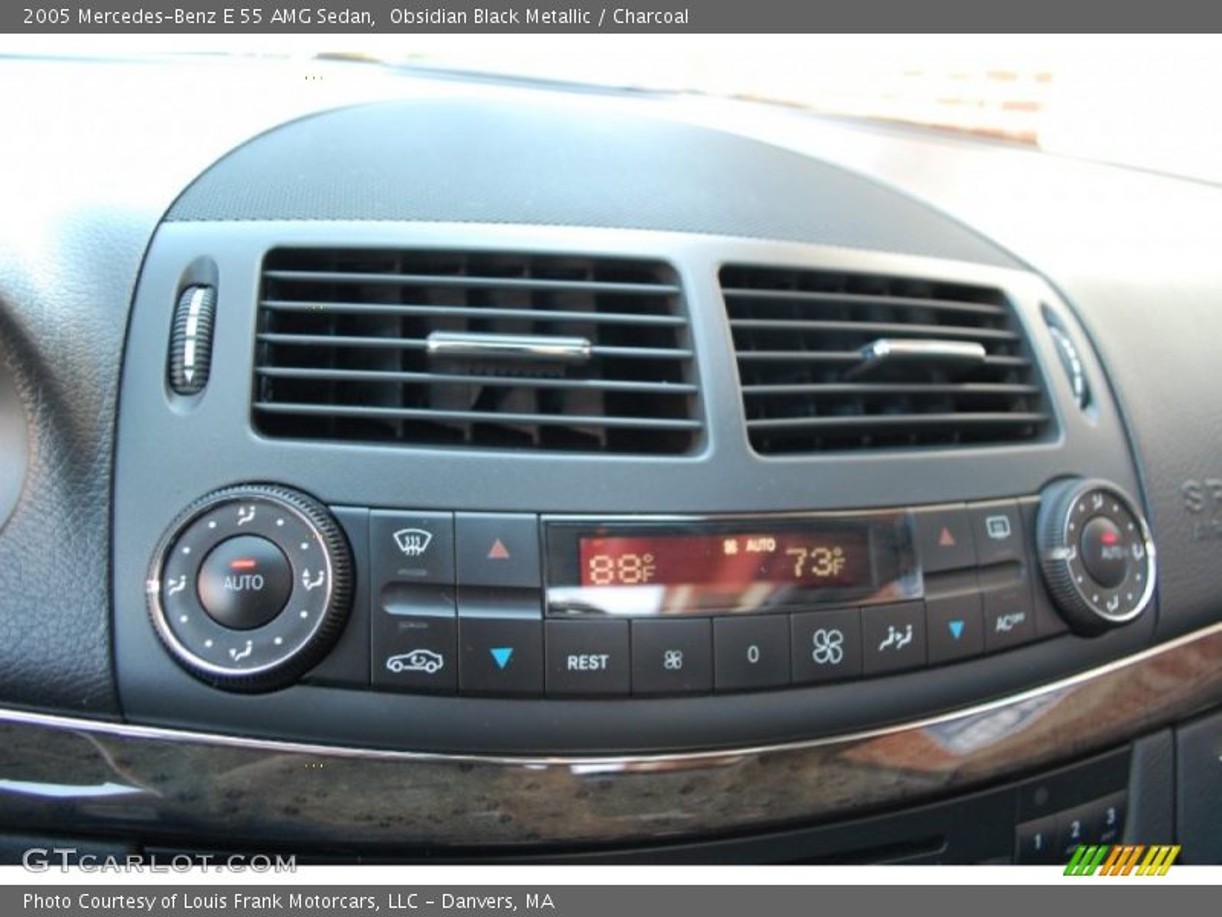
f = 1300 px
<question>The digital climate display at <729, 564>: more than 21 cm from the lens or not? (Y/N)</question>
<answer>Y</answer>
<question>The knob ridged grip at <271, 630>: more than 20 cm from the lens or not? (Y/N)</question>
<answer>Y</answer>
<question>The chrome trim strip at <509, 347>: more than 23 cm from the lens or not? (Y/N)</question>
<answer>Y</answer>
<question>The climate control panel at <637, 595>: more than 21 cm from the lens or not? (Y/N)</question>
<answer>Y</answer>
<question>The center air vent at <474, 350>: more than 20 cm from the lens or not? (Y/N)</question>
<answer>Y</answer>
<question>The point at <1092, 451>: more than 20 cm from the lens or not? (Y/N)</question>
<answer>Y</answer>
